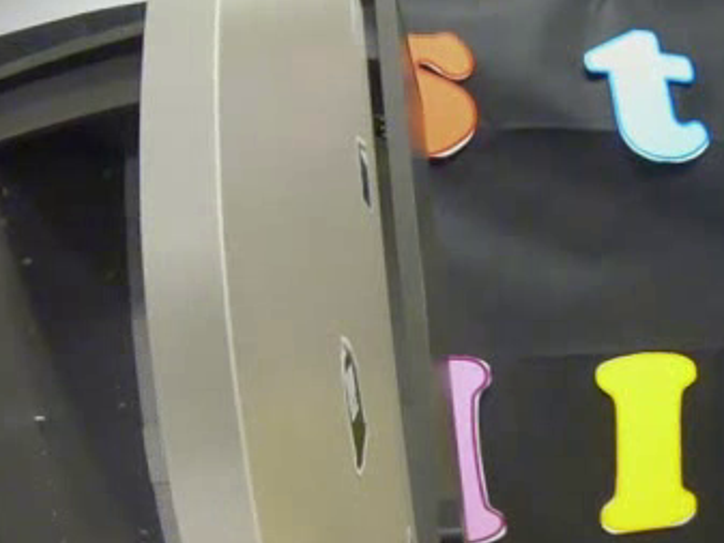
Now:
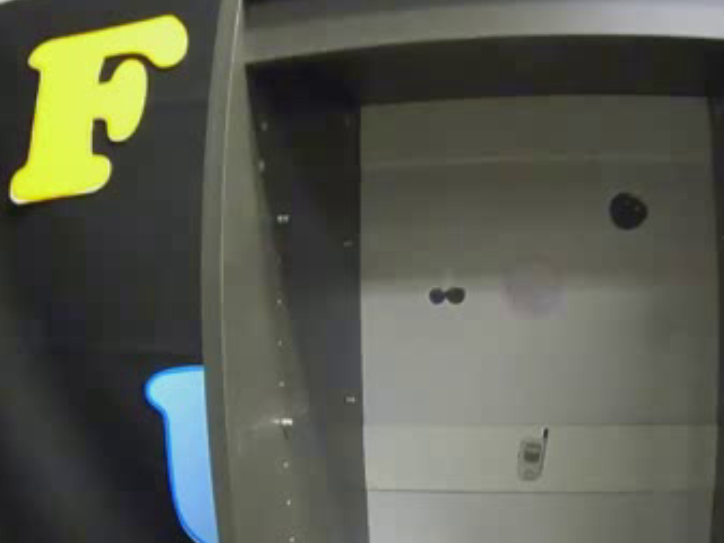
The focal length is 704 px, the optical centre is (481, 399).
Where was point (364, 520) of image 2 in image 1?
[152, 509]
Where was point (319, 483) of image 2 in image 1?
[82, 472]
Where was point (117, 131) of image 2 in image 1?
out of view
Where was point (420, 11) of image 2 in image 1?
[105, 82]
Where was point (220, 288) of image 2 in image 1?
out of view
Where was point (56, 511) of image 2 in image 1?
out of view
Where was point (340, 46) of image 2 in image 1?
[52, 118]
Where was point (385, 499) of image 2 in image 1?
[165, 491]
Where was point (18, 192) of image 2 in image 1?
out of view
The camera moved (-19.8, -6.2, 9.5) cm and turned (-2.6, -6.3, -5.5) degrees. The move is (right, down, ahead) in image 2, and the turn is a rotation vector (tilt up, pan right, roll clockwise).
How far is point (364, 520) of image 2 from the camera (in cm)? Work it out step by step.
Same point in image 1: (152, 509)
Lens distortion: too large to triangulate
Depth ≈ 69.9 cm
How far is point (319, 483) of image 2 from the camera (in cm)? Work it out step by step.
Same point in image 1: (82, 472)
Lens distortion: too large to triangulate
Depth ≈ 57.5 cm
